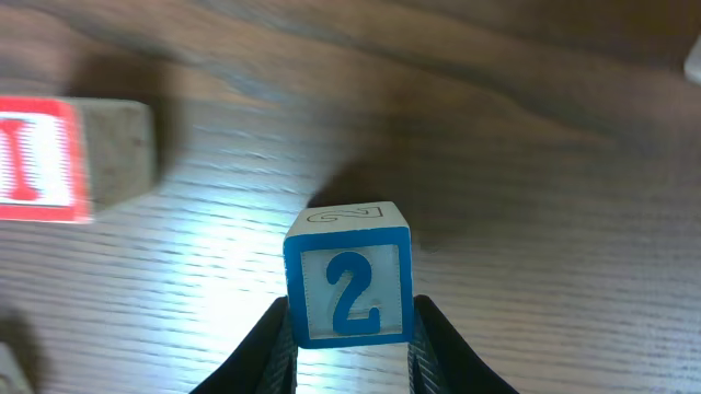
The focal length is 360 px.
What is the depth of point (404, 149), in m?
0.11
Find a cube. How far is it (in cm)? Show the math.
Pixel: (346, 247)
Edges: (287, 280), (411, 270)
Span in pixels = √((411 - 287)² + (280 - 270)²) = 124 px
True span ≈ 2.9 cm
Distance = focal length · true span / span in pixels = 360 · 2.9 / 124 = 8.4 cm
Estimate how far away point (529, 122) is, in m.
0.10
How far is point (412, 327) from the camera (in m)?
0.08
